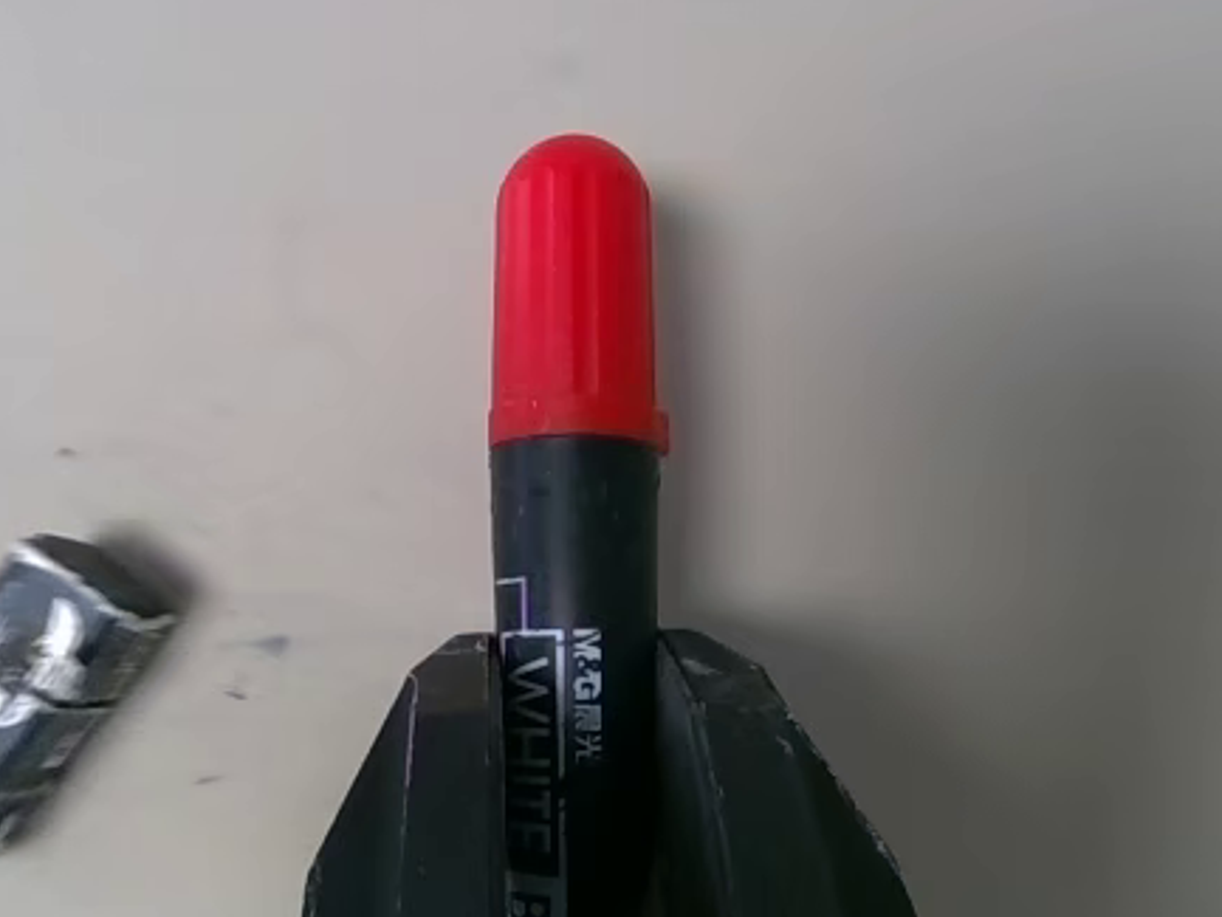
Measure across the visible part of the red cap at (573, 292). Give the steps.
Physical size ≈ 1.7 cm
Edges: (495, 292), (653, 292)
Size in the image = 653 − 495 = 158 px
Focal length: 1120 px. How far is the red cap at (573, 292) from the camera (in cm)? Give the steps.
Depth = focal length × physical size / size in the image = 1120 × 1.7 / 158 = 12.1 cm
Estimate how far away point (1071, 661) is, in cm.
12.6
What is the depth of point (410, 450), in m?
0.139
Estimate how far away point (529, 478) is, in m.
0.116
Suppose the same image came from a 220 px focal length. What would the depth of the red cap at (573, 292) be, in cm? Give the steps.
Depth = focal length × physical size / size in the image = 220 × 1.7 / 158 = 2.4 cm
